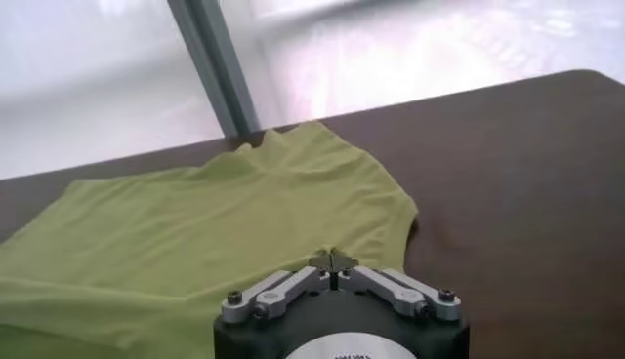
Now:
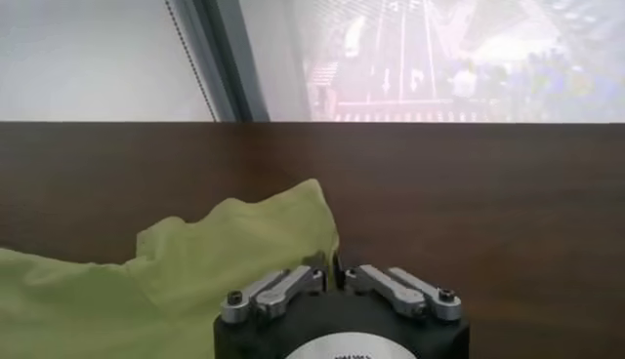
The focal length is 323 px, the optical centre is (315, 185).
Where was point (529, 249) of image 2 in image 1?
[424, 165]
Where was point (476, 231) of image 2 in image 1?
[397, 164]
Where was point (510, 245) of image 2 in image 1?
[414, 166]
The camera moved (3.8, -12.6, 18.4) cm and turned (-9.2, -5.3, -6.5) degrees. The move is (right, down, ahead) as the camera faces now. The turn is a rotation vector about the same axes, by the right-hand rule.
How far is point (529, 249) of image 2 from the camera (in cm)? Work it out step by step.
Match in image 1: (424, 165)
Lens distortion: small
With the camera's turn undone = (424, 165) rotated by (9.2, 5.3, 6.5) degrees = (466, 125)
Shift in y = 125 - 249 = -124 px
Pixels from centre = 125 - 185 = -60 px
Depth = (focal length * move down - pixels from centre * move ahead) / shift = (323 * (-12.6) - (-60) * 18.4) / (-124) = (-4069.8 - (-1104)) / (-124) = -2965.8 / (-124) = 23.9 cm
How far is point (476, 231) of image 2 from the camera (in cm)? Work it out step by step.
Match in image 1: (397, 164)
Lens distortion: small
With the camera's turn undone = (397, 164) rotated by (9.2, 5.3, 6.5) degrees = (437, 121)
Shift in y = 121 - 231 = -110 px
Pixels from centre = 121 - 185 = -64 px
Depth = (focal length * move down - pixels from centre * move ahead) / shift = (323 * (-12.6) - (-64) * 18.4) / (-110) = (-4069.8 - (-1177.6)) / (-110) = -2892.2 / (-110) = 26.3 cm
